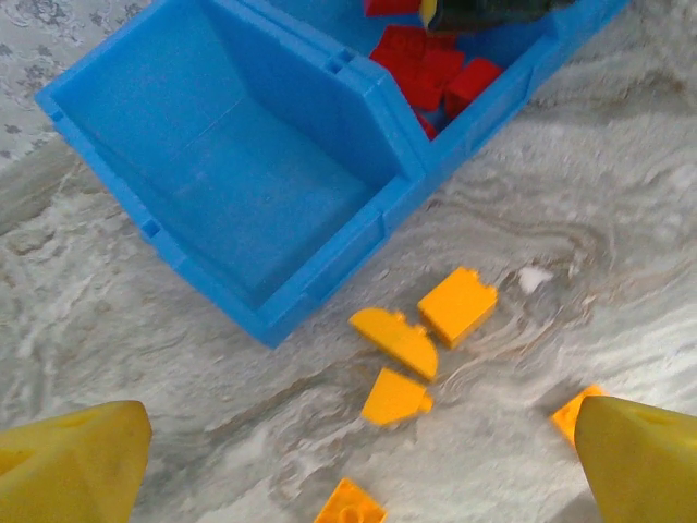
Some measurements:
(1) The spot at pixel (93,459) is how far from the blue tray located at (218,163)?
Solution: 0.345 m
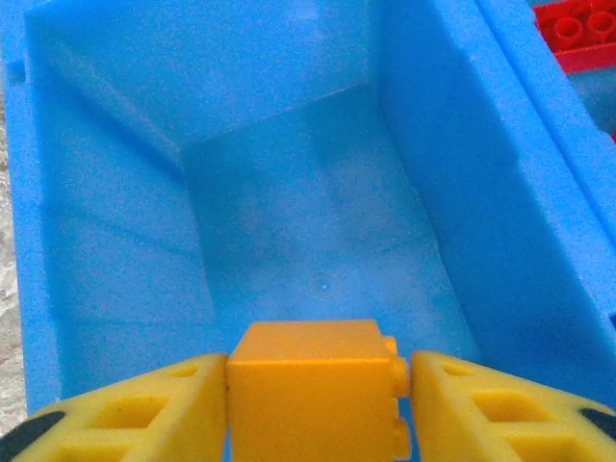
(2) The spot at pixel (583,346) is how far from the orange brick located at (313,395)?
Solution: 0.069 m
